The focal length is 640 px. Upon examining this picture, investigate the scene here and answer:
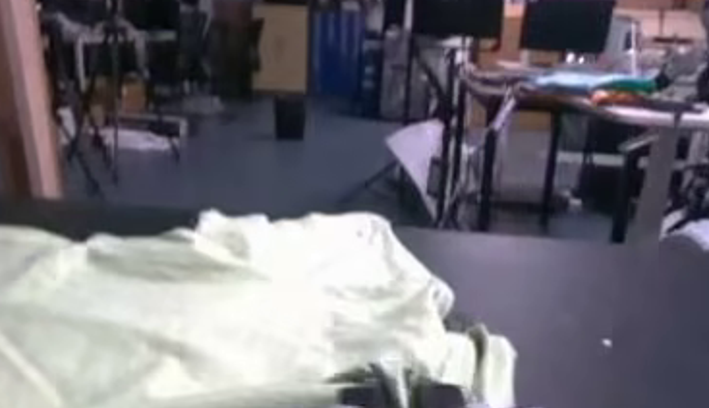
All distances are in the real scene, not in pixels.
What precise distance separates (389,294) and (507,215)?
122.15 inches

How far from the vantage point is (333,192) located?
374.6 centimetres

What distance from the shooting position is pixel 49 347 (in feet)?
1.084

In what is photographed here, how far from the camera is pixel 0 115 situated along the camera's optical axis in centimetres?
117.8

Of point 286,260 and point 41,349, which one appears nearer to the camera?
point 41,349

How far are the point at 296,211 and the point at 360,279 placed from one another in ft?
9.562

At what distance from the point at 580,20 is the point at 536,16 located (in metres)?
0.255

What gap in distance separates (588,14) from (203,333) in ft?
12.571

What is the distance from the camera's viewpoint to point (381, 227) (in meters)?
0.543

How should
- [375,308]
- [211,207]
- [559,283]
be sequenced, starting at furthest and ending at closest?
[211,207], [559,283], [375,308]

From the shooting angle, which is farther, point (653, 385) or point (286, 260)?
point (286, 260)

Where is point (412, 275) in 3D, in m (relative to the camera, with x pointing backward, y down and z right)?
(-0.436, 0.049, 0.040)

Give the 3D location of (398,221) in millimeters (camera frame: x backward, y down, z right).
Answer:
(-3242, 91, 226)

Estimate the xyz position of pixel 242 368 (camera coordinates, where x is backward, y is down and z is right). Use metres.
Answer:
(-0.319, 0.083, -0.057)

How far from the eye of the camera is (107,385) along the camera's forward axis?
0.998ft

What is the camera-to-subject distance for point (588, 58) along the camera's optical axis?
12.362 ft

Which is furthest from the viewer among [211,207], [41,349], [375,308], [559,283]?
[211,207]

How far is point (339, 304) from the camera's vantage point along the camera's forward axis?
393 mm

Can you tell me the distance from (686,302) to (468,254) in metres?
0.162

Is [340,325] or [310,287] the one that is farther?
[310,287]

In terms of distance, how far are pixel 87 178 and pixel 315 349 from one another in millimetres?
3505

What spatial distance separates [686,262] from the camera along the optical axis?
50.9cm

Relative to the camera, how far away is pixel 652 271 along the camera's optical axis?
487 mm
